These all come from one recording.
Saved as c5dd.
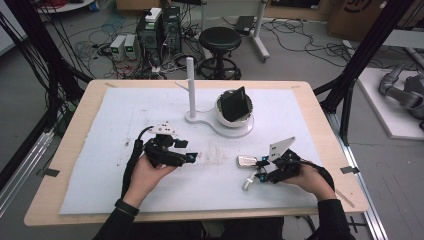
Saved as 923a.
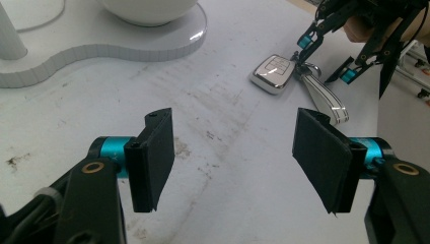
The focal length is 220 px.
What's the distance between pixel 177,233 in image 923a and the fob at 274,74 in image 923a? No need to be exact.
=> 0.20 metres.
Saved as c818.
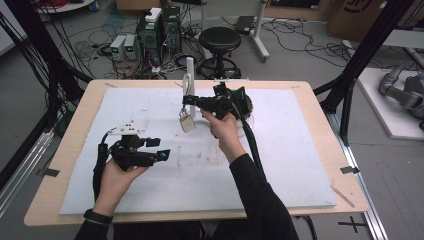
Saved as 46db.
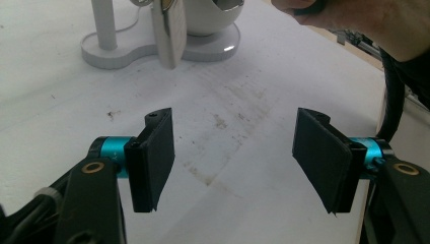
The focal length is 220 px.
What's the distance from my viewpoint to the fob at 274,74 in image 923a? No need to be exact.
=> 0.26 metres.
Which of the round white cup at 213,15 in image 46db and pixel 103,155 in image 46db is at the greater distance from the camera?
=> The round white cup at 213,15 in image 46db.
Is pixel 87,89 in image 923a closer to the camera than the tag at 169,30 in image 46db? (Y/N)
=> N.
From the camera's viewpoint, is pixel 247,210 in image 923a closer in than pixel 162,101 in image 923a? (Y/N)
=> Y.
